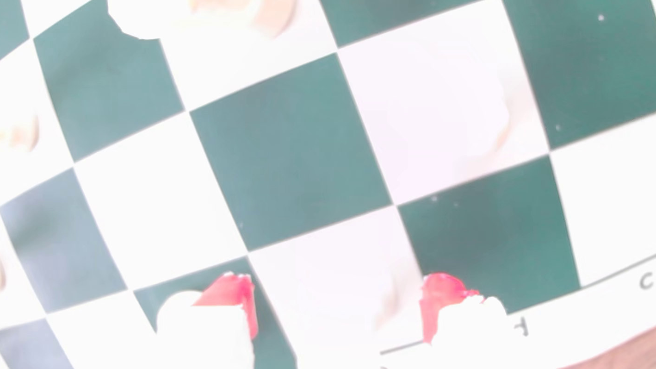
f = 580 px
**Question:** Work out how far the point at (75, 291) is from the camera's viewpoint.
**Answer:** From where the picture was taken, the point at (75, 291) is about 145 mm away.

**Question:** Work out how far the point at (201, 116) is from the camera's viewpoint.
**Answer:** From where the picture was taken, the point at (201, 116) is about 128 mm away.

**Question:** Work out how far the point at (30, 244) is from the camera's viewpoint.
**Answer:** From where the picture was taken, the point at (30, 244) is about 143 mm away.

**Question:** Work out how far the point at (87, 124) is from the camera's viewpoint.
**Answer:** From where the picture was taken, the point at (87, 124) is about 131 mm away.

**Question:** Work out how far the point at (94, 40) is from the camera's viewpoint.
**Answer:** From where the picture was taken, the point at (94, 40) is about 125 mm away.

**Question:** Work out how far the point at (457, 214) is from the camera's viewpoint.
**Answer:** From where the picture was taken, the point at (457, 214) is about 128 mm away.

